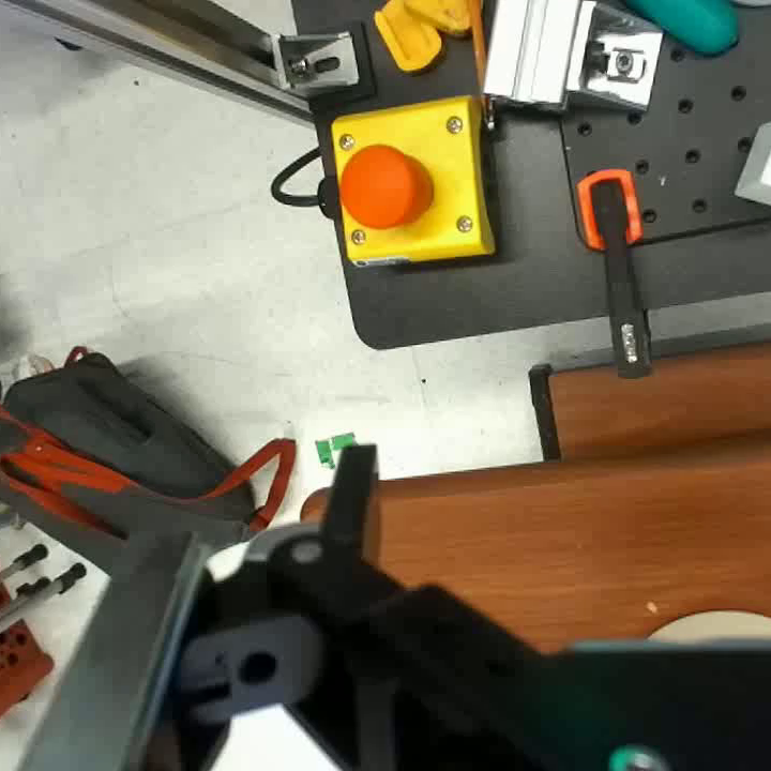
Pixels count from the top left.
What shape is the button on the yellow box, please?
The button is round.
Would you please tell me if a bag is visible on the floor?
Yes, it is.
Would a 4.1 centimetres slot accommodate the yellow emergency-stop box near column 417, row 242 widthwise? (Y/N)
N
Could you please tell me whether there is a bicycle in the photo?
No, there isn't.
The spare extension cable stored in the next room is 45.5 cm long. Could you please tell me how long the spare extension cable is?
The spare extension cable is 45.5 cm long.
